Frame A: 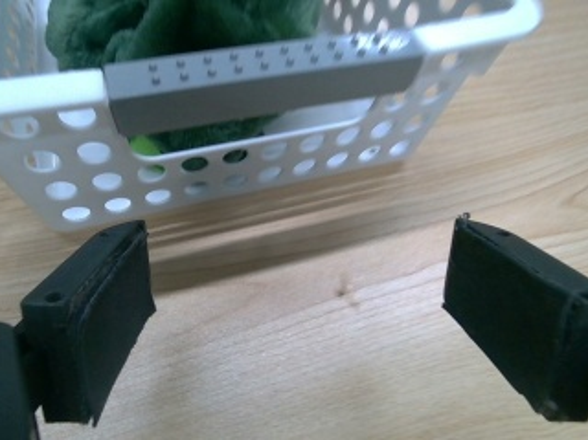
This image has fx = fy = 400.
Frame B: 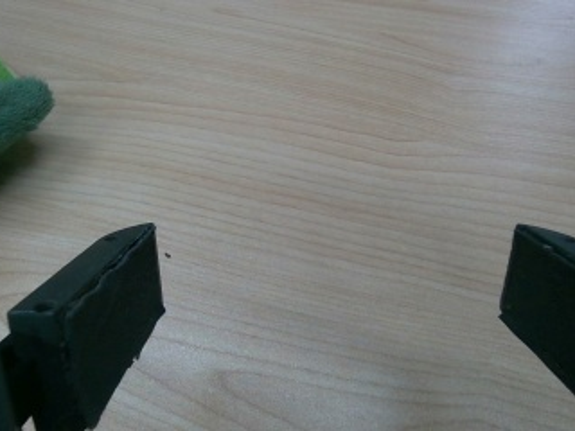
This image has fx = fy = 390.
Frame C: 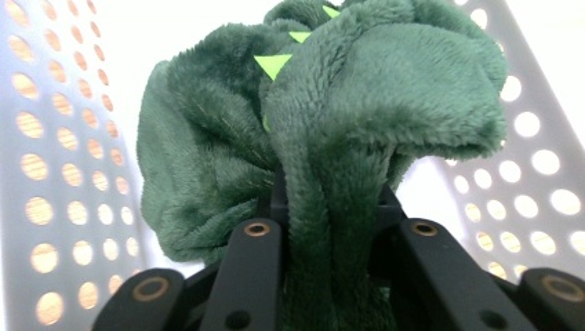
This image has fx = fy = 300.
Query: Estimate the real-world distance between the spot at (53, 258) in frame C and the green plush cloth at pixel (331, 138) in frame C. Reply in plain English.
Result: Roughly 0.093 m in a straight line.
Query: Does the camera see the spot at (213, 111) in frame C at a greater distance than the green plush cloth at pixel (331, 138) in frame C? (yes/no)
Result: Yes
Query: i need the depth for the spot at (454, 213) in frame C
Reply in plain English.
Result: Depth: 0.151 m.
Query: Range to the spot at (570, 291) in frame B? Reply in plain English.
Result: 0.068 m.
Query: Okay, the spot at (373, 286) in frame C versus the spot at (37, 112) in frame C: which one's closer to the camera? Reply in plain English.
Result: the spot at (373, 286) in frame C
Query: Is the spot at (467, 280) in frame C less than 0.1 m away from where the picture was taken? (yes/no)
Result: Yes
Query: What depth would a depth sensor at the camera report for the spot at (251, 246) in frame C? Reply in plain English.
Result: 0.067 m, roughly.
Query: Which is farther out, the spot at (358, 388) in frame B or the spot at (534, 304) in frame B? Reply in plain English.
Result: The spot at (358, 388) in frame B is the farther one.
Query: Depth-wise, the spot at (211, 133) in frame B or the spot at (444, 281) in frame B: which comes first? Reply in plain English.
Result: Going with the spot at (444, 281) in frame B.
